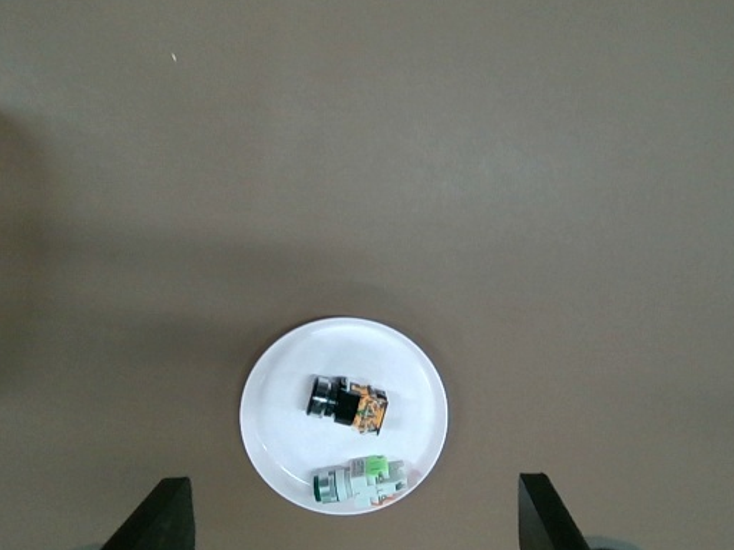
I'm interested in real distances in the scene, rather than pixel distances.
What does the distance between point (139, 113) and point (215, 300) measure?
0.17 m

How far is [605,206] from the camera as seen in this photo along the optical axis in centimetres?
48.4

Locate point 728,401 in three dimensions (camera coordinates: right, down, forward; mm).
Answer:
(345, 121, 508)

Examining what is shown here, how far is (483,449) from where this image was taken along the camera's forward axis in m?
0.51

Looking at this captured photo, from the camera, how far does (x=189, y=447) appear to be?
510 mm

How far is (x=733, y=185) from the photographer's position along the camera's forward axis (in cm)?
48.2

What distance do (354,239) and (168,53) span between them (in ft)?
0.71

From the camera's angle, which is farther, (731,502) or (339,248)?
(731,502)

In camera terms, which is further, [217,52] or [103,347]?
[103,347]

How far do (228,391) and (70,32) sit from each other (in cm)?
32.8

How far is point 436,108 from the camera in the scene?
47.2 cm

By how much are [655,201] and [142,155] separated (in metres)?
0.45

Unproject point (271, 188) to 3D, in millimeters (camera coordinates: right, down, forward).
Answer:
(-81, -74, 480)

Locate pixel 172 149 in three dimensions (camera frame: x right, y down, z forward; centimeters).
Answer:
(-16.3, -10.6, 47.5)

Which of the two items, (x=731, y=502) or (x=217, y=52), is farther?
(x=731, y=502)

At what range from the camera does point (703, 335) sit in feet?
1.64

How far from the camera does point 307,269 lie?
1.608ft

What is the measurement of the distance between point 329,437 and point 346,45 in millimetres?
344

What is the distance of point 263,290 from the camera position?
49.2 centimetres

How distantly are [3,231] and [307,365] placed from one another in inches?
11.12

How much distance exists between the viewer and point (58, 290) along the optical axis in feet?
1.61
